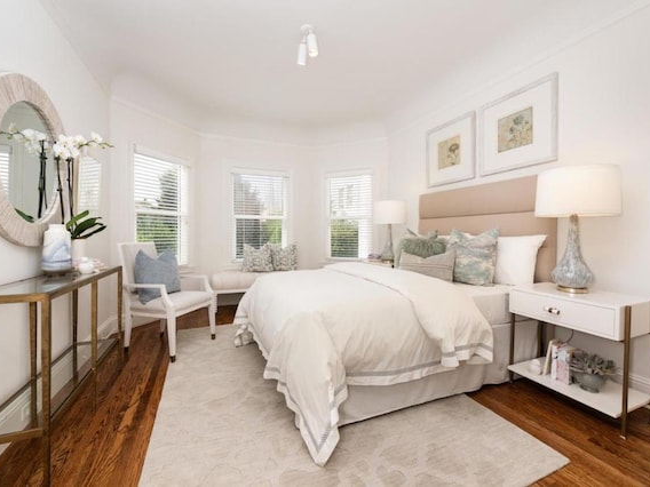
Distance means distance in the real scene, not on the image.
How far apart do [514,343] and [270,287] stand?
6.07ft

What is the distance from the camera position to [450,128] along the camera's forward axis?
3523 mm

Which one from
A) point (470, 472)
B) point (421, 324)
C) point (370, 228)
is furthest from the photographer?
point (370, 228)

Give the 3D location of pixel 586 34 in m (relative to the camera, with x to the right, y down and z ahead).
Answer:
(1.90, -1.52, 2.30)

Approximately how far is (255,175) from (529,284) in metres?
3.89

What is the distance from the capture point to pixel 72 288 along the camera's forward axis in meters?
1.55

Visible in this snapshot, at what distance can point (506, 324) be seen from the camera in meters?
2.30

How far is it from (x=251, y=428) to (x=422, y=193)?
327 cm

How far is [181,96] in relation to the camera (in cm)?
378

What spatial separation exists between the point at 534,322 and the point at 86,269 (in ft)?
10.6

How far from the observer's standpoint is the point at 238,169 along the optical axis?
4724mm

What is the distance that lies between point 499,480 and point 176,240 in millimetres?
4001

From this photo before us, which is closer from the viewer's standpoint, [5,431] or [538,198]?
[5,431]

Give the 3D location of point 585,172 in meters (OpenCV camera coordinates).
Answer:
(1.55, -0.43, 1.89)

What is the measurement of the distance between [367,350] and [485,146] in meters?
2.52

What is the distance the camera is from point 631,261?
210cm

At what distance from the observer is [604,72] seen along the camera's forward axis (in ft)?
7.27

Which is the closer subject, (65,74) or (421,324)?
(421,324)

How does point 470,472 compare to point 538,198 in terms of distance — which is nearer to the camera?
point 470,472

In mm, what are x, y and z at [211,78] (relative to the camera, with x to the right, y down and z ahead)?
(-1272, -1838, 3413)

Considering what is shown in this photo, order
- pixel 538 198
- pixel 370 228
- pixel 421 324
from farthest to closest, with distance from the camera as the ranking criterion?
pixel 370 228
pixel 538 198
pixel 421 324

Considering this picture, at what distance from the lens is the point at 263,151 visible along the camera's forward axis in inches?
192

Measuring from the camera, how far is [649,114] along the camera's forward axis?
2.00 m
